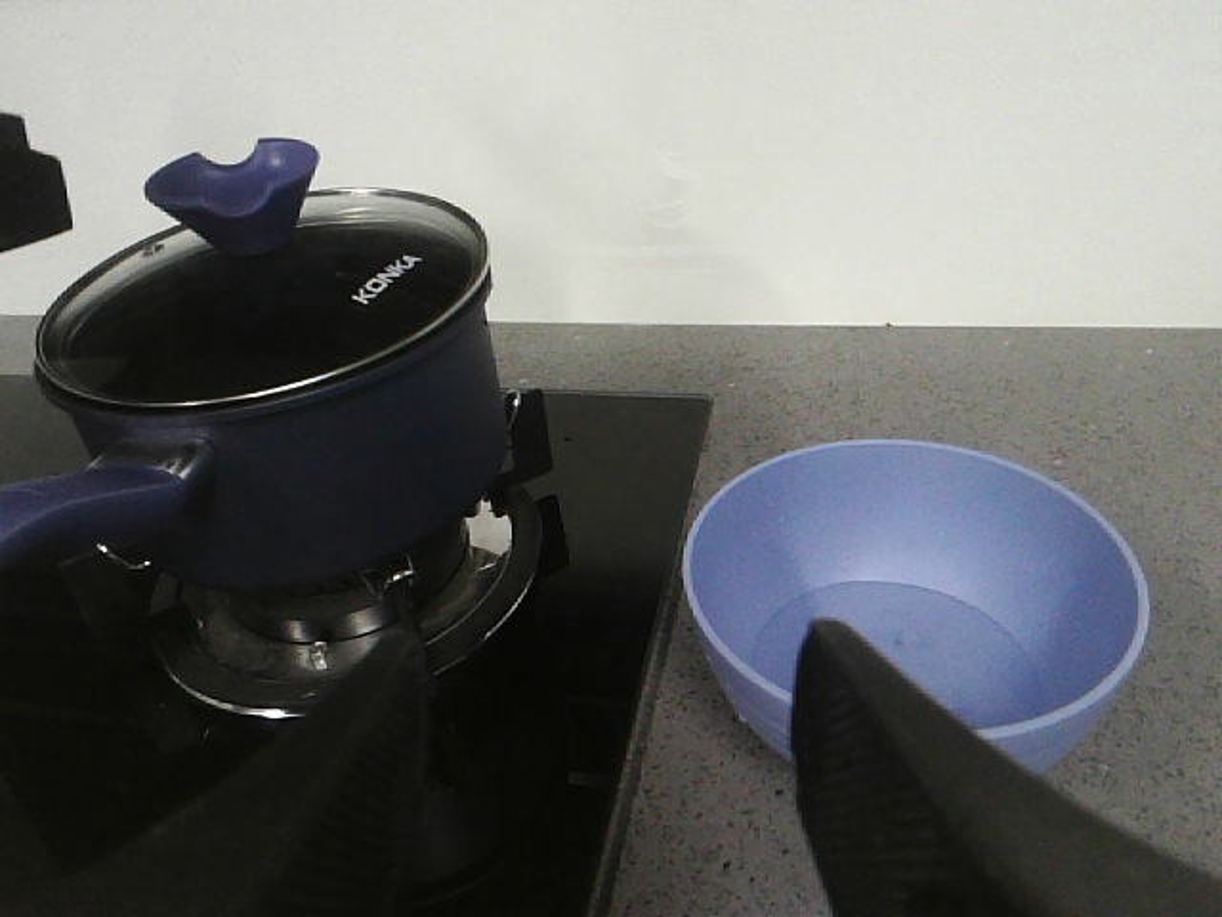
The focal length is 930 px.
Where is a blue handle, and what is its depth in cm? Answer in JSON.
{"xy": [243, 205], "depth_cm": 34.0}
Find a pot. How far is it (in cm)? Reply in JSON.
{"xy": [277, 386], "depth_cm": 30.4}
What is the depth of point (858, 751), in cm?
9.2
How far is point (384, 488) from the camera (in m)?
0.337
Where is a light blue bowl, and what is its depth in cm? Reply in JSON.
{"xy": [978, 572], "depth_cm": 36.6}
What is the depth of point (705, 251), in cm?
61.7
